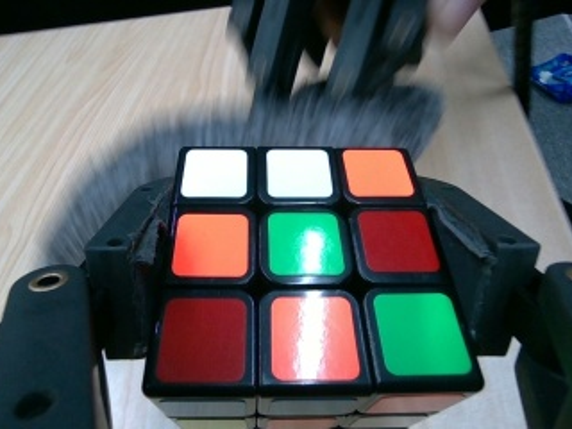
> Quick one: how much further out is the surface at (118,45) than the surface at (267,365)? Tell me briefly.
Approximately 341 mm.
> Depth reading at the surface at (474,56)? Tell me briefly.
Maybe 315 mm.
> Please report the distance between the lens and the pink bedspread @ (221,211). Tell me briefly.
I can't find the pink bedspread in this picture.
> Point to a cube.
(310,269)
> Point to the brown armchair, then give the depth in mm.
There isn't a brown armchair in this view.
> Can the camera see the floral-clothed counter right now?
no
